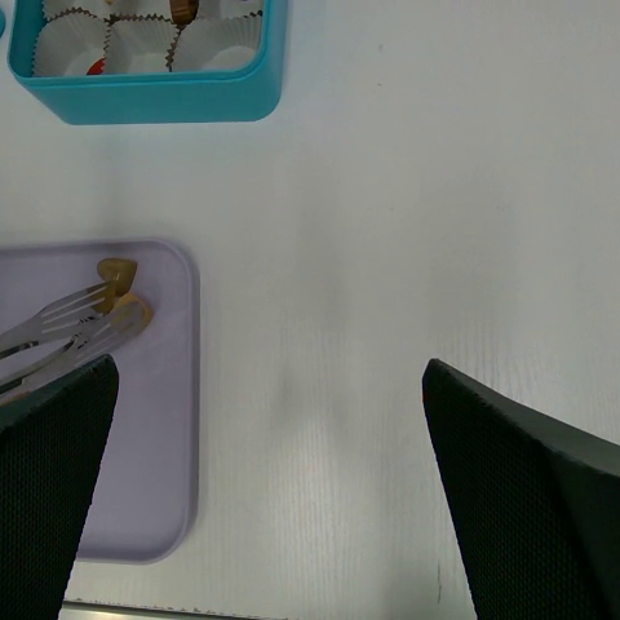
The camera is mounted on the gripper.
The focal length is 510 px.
Q1. Are the jaws located right of the teal box seen at (x=244, y=93) in this frame? Yes or no?
A1. Yes

Q2. Quick check: if the gripper pushes 20 inches straight ahead, do the fingertips go beyond the teal box seen at (x=244, y=93)? Yes or no?
A2. Yes

